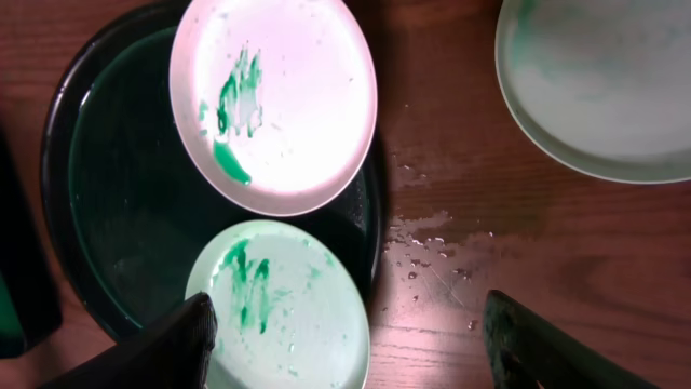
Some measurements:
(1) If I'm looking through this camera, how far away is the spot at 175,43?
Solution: approximately 0.285 meters
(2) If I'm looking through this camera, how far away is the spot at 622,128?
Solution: approximately 0.234 meters
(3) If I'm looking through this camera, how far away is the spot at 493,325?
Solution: approximately 0.089 meters
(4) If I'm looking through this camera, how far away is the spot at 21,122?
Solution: approximately 0.382 meters
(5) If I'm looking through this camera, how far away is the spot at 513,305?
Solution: approximately 0.081 meters
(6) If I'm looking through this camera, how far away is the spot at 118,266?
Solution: approximately 0.376 meters
